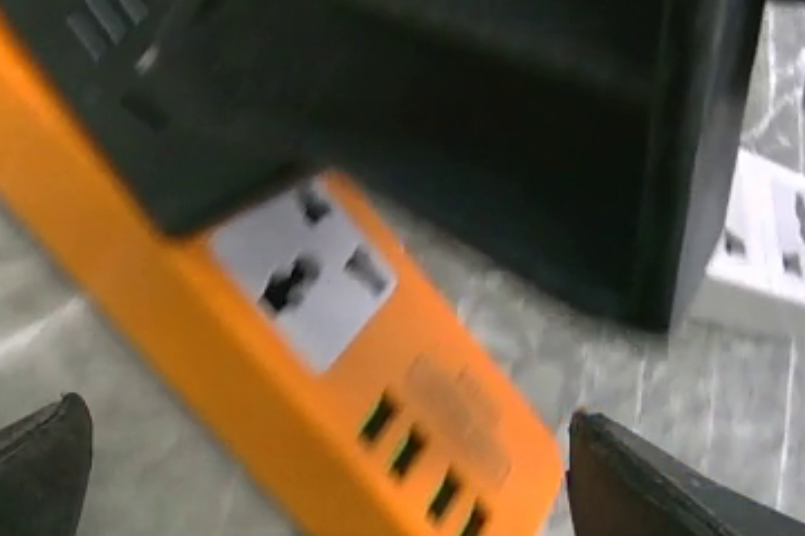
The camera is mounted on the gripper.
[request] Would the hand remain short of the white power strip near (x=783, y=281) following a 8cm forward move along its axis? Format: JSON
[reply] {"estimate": true}
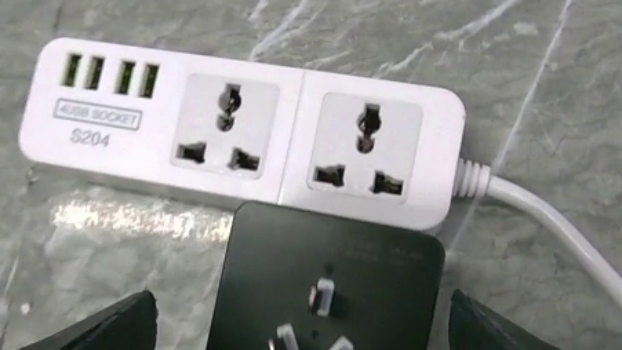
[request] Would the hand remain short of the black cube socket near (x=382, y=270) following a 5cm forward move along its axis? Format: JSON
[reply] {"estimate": false}
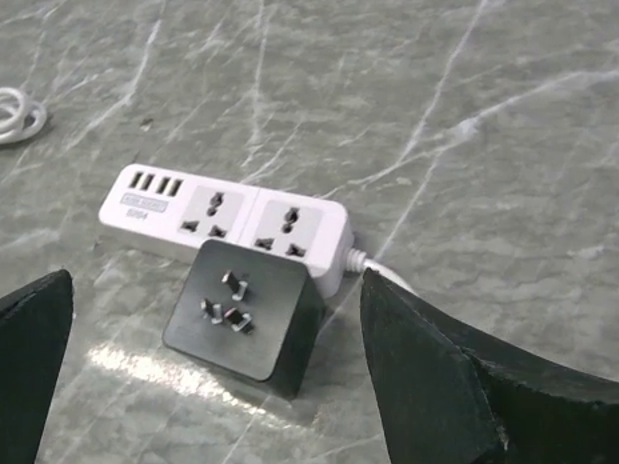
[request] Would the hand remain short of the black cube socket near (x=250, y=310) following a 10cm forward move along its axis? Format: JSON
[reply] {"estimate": false}
